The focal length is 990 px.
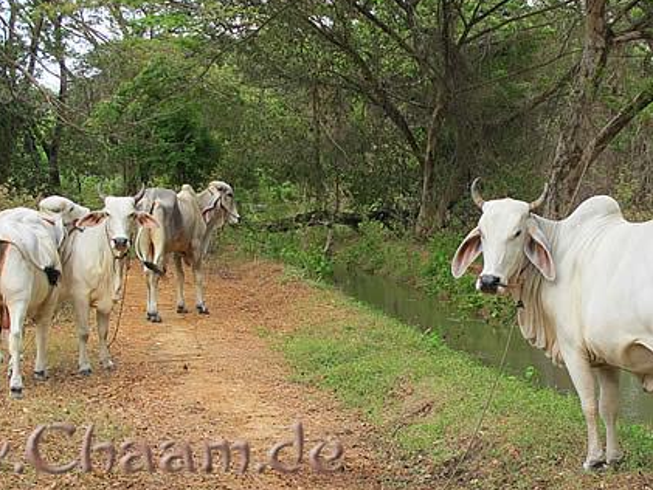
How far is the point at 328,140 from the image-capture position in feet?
70.6

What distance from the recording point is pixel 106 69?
19.0 metres

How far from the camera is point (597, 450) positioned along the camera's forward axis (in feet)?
20.3

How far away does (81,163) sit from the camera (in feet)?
75.0

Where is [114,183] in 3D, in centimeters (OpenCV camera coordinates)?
(-551, -159, 2647)

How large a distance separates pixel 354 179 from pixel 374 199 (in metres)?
0.65

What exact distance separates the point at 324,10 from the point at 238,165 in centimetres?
405

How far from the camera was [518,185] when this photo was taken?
20.0 m

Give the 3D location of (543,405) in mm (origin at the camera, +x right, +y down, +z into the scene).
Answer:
(1784, 1320, 8029)

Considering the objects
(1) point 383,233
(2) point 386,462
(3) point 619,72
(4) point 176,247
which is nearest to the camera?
(2) point 386,462

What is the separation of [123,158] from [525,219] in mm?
14304

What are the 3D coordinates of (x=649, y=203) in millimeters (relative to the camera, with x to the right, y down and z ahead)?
(5901, -758, 17842)

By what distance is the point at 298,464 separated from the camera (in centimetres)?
698

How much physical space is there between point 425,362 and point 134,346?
123 inches

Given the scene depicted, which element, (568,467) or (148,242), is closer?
(568,467)

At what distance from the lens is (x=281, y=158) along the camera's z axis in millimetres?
21598

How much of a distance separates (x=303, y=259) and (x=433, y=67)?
4.60m

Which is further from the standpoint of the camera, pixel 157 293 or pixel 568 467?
pixel 157 293

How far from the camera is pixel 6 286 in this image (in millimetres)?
7766

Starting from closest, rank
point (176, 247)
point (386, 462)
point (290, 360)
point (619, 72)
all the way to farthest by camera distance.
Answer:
1. point (386, 462)
2. point (290, 360)
3. point (176, 247)
4. point (619, 72)

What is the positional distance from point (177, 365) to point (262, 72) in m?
11.1

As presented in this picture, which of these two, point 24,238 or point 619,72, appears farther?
point 619,72

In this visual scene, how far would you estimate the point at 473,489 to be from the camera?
257 inches
